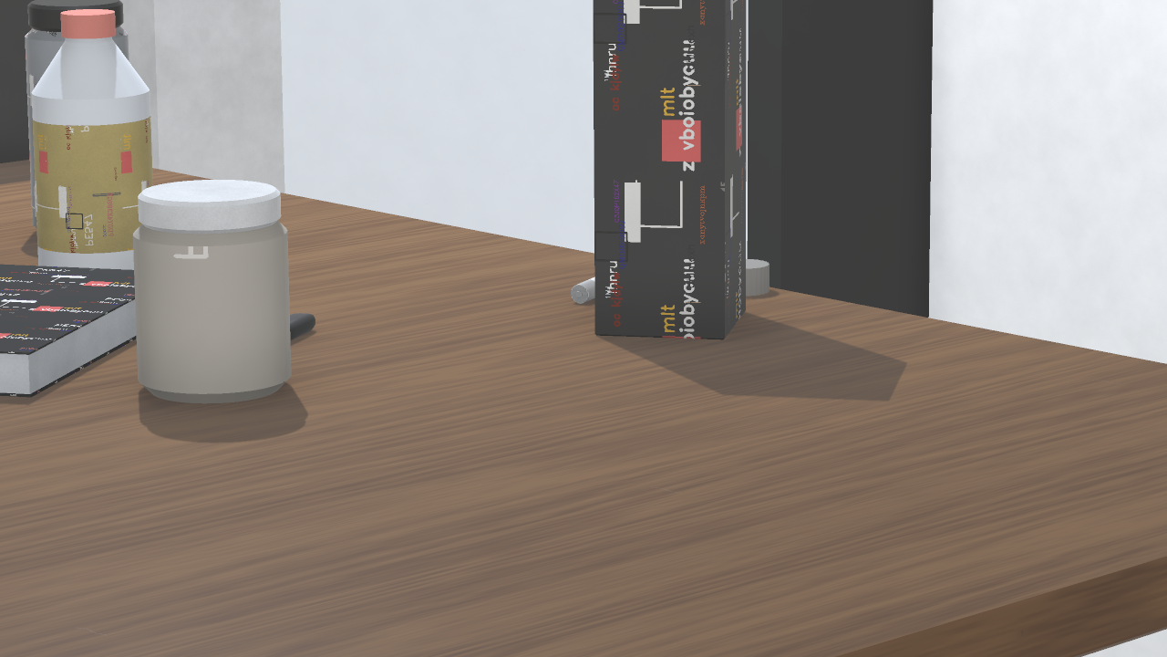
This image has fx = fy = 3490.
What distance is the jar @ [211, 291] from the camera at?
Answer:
It's roughly 5.3 ft from the lens.
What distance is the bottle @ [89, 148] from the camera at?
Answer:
It's roughly 6.3 ft from the lens.
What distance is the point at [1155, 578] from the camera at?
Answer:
It's roughly 4.5 ft from the lens.
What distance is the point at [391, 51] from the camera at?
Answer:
It's roughly 18.2 ft from the lens.
